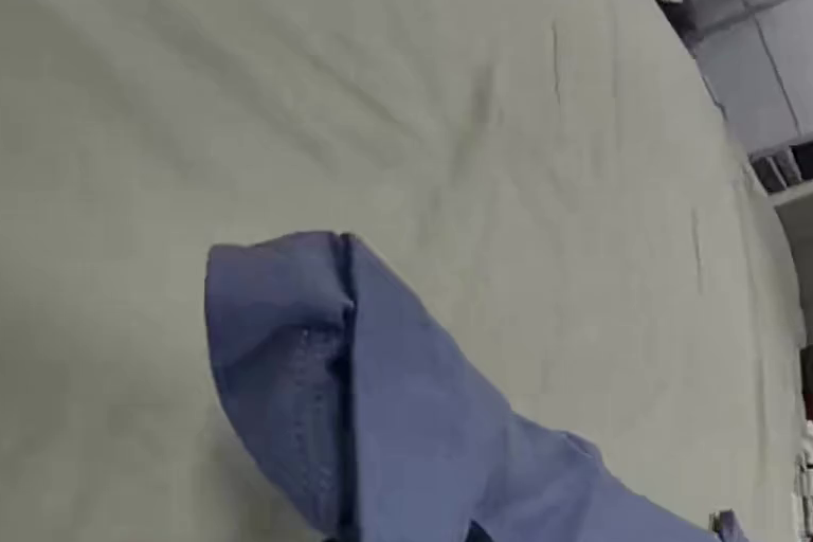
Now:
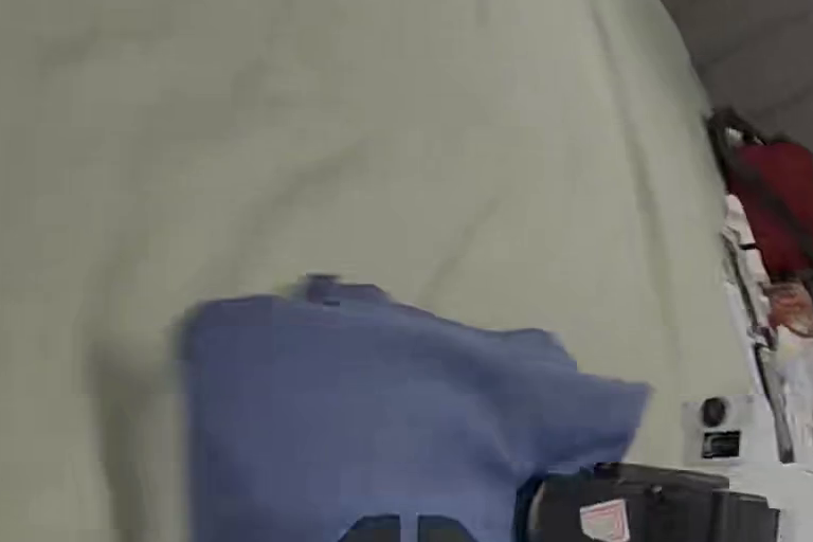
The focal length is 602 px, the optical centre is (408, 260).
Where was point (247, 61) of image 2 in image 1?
[620, 325]
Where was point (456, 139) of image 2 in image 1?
[686, 379]
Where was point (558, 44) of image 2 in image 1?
[728, 296]
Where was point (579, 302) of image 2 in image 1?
[722, 494]
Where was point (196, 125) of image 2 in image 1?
[608, 368]
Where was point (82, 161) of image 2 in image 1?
[577, 386]
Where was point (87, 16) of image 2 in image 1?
[571, 290]
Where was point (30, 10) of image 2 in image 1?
[552, 282]
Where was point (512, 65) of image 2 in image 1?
[708, 318]
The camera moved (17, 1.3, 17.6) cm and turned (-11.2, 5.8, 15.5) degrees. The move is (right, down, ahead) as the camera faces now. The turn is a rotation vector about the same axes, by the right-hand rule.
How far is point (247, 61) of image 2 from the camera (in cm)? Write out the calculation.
Same point in image 1: (620, 325)
Lens distortion: too large to triangulate
Depth by eye ≈ 23.6 cm
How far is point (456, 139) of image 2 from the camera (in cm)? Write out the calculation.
Same point in image 1: (686, 379)
Lens distortion: too large to triangulate
Depth by eye ≈ 33.1 cm
